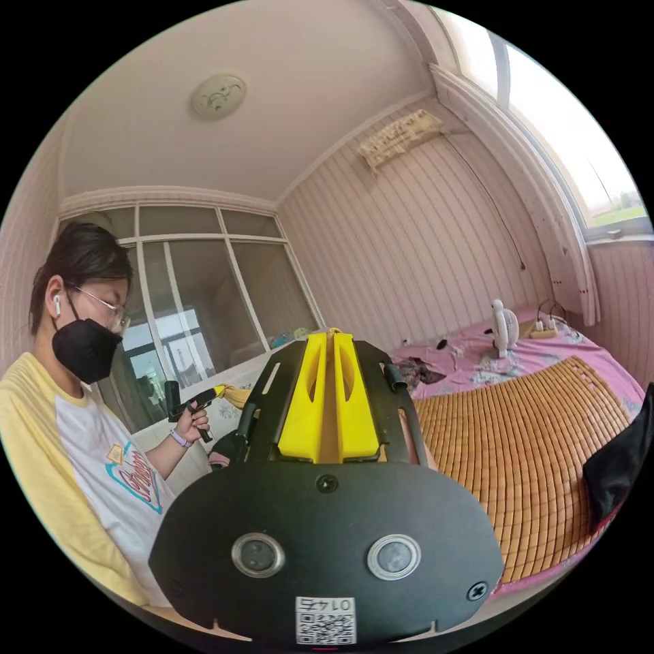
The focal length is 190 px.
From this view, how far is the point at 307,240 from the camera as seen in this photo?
2270 millimetres

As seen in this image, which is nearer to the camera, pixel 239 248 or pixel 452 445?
pixel 452 445

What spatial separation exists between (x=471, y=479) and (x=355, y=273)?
2050 mm

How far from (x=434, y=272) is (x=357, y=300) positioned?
91.2 cm

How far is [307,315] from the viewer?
2.433 m

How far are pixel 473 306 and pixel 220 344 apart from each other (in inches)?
95.35

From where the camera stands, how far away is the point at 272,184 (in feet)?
6.437

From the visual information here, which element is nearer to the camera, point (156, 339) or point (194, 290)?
point (156, 339)

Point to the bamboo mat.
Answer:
(531, 443)

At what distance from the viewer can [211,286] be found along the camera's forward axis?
1.632m

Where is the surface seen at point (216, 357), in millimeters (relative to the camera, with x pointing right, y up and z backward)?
(-1009, -224, -1548)

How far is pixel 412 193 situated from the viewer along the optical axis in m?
1.493

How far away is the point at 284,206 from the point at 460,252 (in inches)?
89.41

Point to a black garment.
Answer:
(623, 463)

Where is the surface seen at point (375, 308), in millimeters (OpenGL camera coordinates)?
(523, 264, -2102)

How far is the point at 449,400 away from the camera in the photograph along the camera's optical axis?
839 mm

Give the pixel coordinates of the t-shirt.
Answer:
(237, 397)

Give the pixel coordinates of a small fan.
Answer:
(504, 327)

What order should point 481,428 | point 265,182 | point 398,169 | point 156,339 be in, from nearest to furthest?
point 481,428, point 156,339, point 398,169, point 265,182

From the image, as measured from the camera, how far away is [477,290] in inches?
57.55

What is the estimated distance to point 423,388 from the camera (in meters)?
1.073
